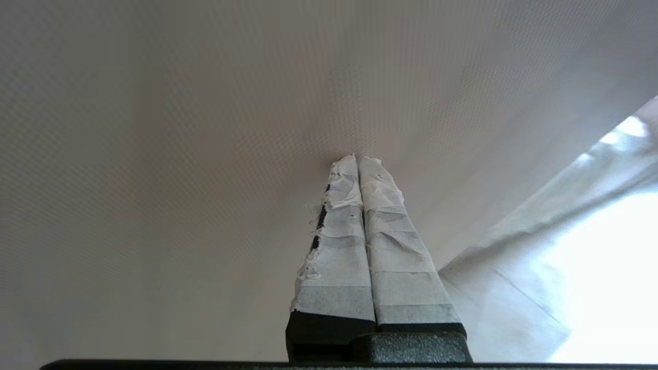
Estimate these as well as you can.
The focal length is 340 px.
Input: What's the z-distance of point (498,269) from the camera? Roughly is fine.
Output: About 117 centimetres
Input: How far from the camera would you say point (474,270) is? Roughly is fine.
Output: About 111 centimetres
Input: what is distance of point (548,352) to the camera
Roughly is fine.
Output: About 100 centimetres
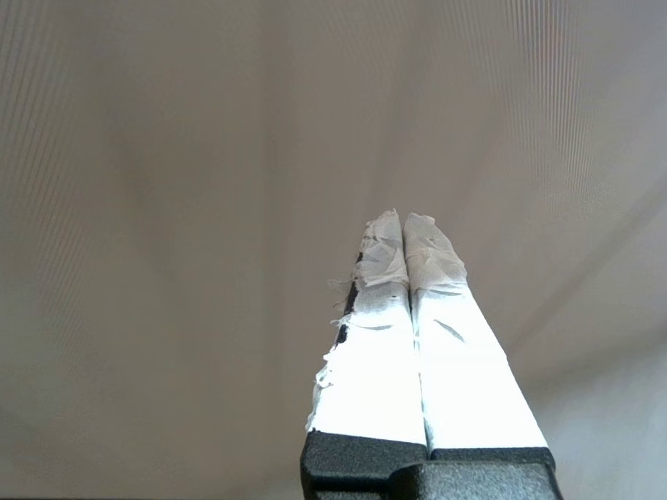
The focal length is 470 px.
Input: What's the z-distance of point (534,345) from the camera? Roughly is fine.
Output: About 74 centimetres
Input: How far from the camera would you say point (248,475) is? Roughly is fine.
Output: About 72 centimetres
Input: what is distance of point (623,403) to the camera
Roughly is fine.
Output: About 82 centimetres
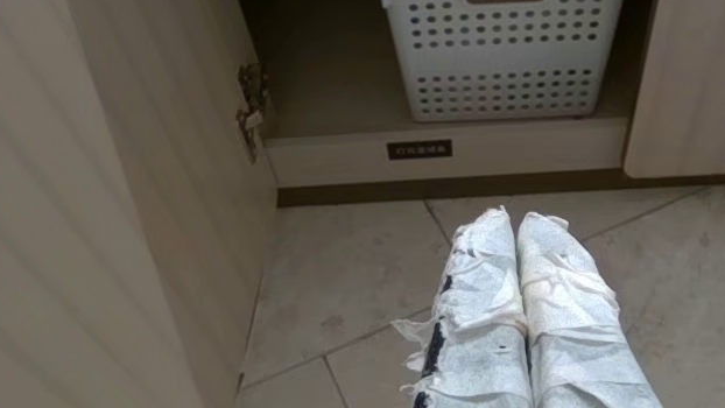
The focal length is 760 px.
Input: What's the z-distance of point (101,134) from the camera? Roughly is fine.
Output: About 54 centimetres
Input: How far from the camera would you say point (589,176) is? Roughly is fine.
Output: About 90 centimetres
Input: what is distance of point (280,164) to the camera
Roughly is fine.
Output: About 89 centimetres
